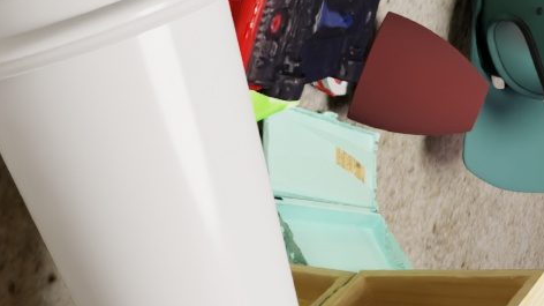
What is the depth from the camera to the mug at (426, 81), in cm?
80.1
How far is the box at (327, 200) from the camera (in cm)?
77.1
